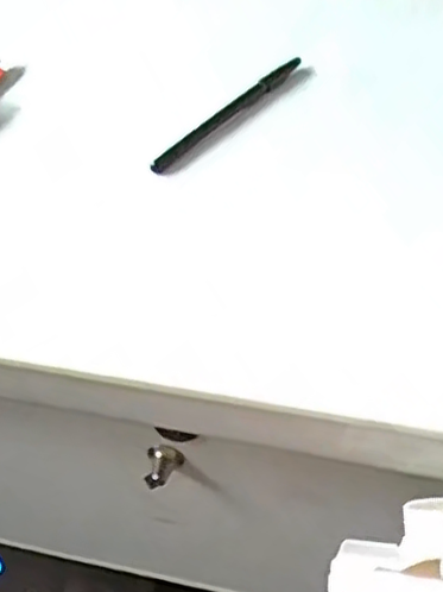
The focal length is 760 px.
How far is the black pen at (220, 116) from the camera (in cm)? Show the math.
Edge pixels: (152, 171), (301, 59)
Physical size across the line of sight ≈ 11.3 cm
Size in pixels = sqrt((301 - 152)^2 + (171 - 59)^2) = 186 px
Distance = focal length * physical size / size in pixels = 760 * 11.3 / 186 = 46.2 cm
